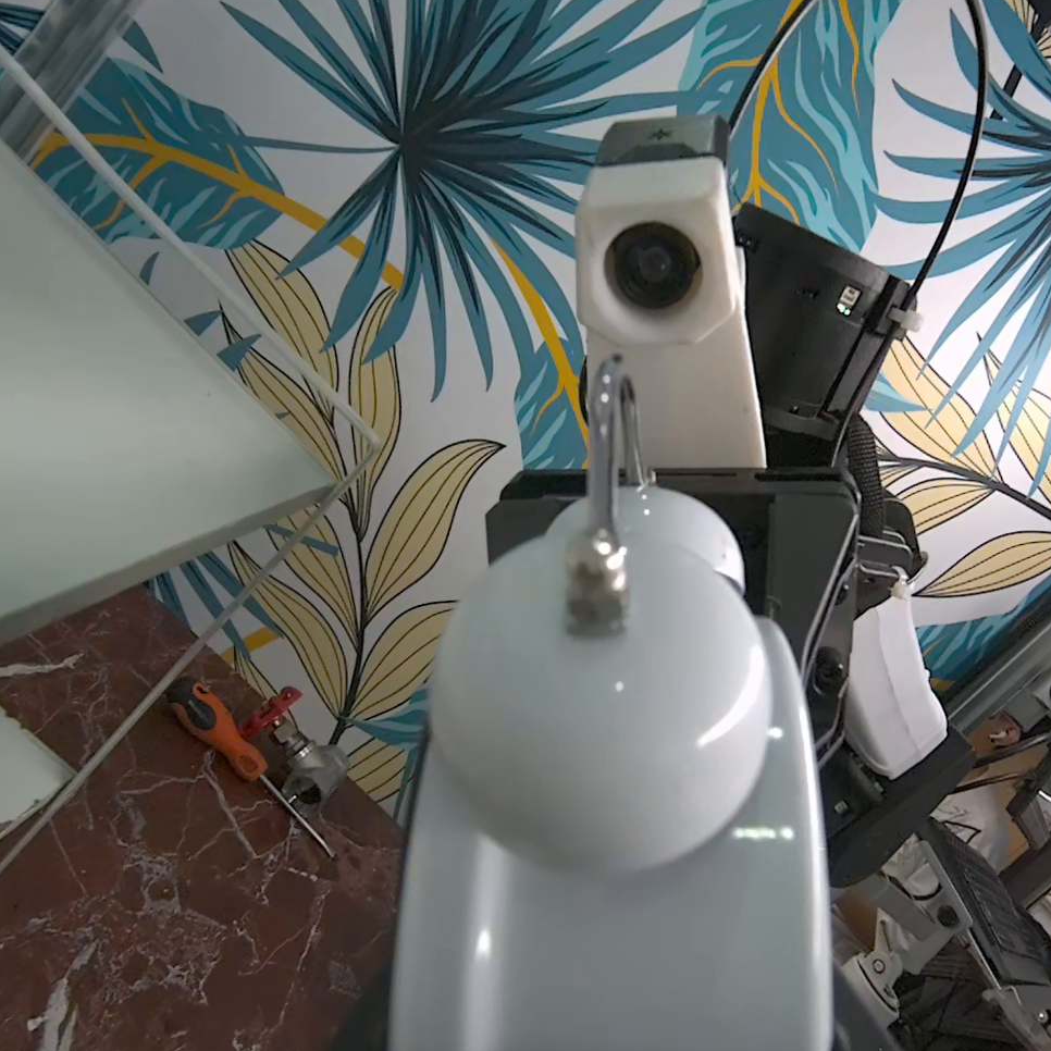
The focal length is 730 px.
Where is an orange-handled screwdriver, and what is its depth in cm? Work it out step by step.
Location: (198, 711)
Endpoints: (172, 687), (266, 770)
Apparent size = √((266 - 172)² + (770 - 687)²) = 125 px
Actual size ≈ 10.1 cm
Distance from the camera = focal length × actual size / apparent size = 730 × 10.1 / 125 = 59.0 cm
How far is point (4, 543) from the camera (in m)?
0.141
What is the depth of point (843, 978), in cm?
8.3
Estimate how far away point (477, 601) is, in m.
0.091
